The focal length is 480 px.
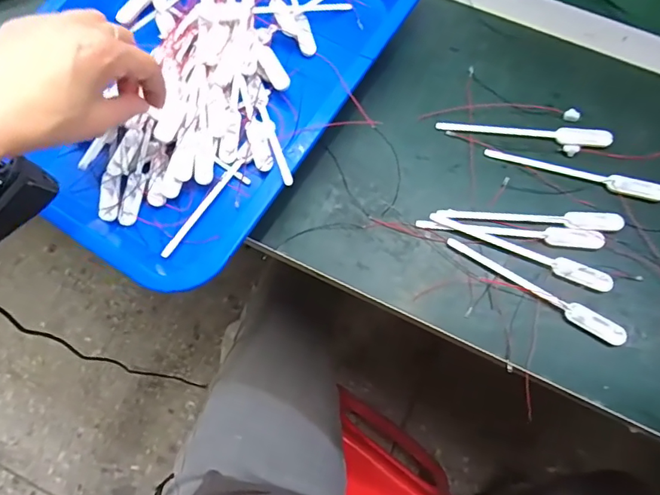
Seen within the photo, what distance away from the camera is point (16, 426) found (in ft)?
3.354

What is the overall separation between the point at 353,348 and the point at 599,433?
486mm

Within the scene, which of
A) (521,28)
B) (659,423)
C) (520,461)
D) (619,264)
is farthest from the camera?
(520,461)

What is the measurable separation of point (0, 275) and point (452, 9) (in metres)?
1.161

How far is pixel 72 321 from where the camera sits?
3.604ft

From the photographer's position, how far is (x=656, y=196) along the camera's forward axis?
0.385 metres

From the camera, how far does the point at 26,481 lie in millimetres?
994

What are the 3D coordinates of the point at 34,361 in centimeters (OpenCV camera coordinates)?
(-64.4, 25.0, 104.8)

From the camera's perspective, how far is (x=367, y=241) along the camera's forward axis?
1.287ft

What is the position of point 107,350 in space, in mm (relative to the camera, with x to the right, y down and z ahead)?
(-502, 231, 1082)

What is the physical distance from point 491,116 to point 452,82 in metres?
0.048

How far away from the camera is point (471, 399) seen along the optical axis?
1.003 m

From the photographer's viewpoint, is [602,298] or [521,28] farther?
[521,28]

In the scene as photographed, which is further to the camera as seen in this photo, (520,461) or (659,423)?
(520,461)

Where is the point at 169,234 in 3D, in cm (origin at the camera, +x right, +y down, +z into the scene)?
(-12.9, -1.1, 38.6)

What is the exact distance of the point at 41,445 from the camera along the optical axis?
101.5 centimetres

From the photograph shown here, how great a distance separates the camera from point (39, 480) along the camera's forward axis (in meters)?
0.997

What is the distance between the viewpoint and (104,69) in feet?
0.940

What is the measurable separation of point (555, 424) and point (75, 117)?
0.966 metres

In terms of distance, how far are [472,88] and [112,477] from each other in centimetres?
103.6

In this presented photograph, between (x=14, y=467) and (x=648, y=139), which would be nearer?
(x=648, y=139)

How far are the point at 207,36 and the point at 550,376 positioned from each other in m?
0.388

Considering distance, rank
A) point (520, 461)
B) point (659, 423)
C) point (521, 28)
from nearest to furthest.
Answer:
point (659, 423) → point (521, 28) → point (520, 461)
